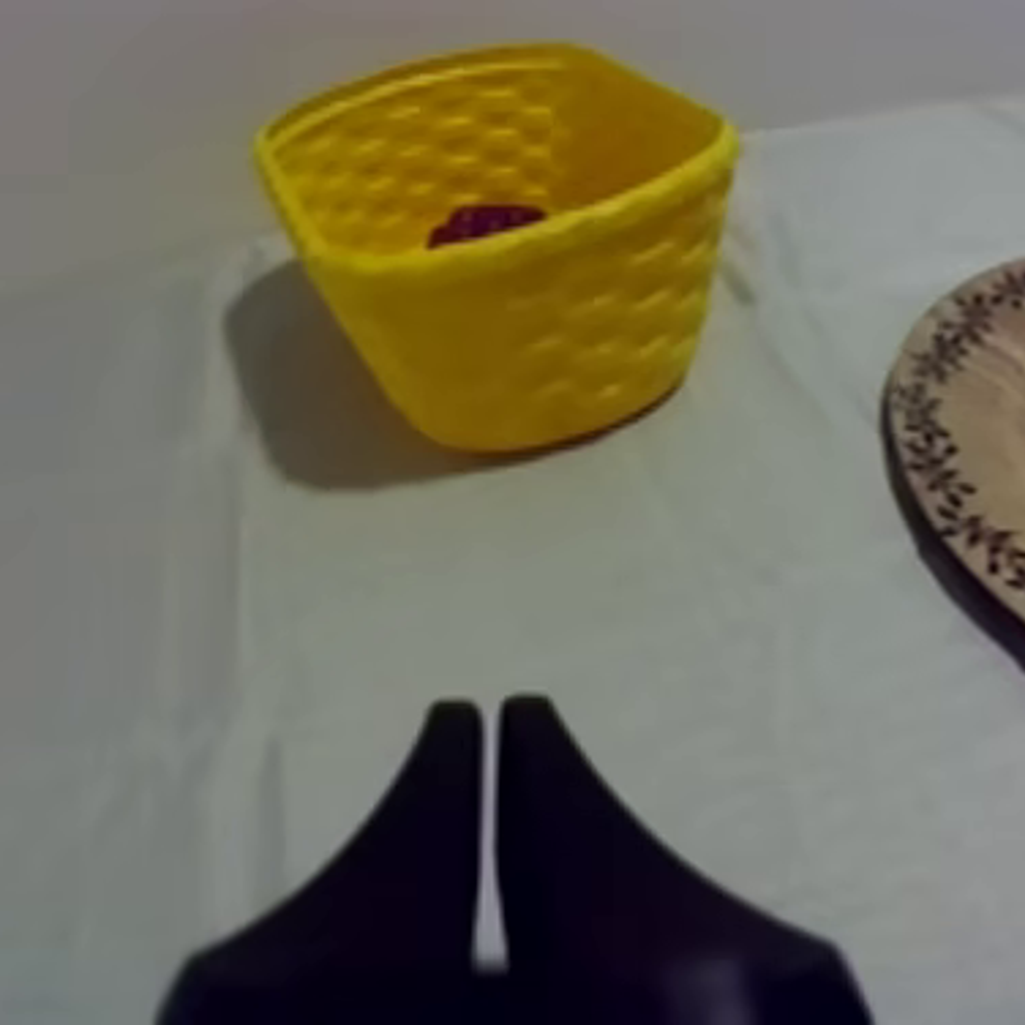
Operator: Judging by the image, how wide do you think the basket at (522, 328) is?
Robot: Maybe 17.1 centimeters.
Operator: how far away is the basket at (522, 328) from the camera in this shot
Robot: Depth: 40.2 centimeters.
